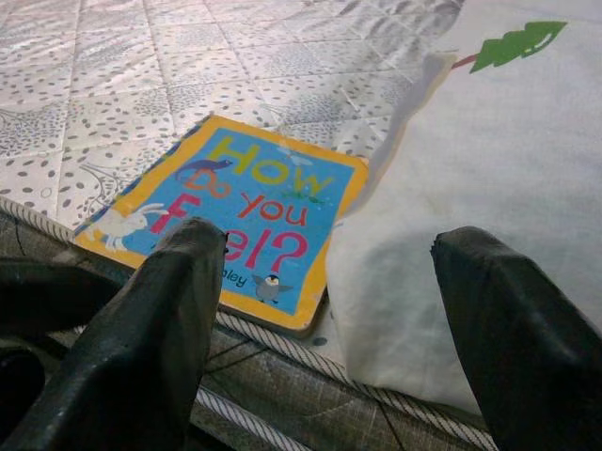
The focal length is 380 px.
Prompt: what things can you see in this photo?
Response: a colorful children's book, a white pillow with a green leaf design, a patterned mattress, and two dark gripper fingers.

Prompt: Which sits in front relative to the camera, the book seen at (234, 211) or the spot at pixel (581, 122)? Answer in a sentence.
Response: When the book seen at (234, 211) and the spot at pixel (581, 122) are compared by distance to the camera, the closer is the spot at pixel (581, 122).

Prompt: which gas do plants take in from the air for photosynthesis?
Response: carbon dioxide

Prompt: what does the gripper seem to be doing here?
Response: maybe reaching to pick something up off the bed

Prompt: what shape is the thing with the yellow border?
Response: roughly square, with rounded corners

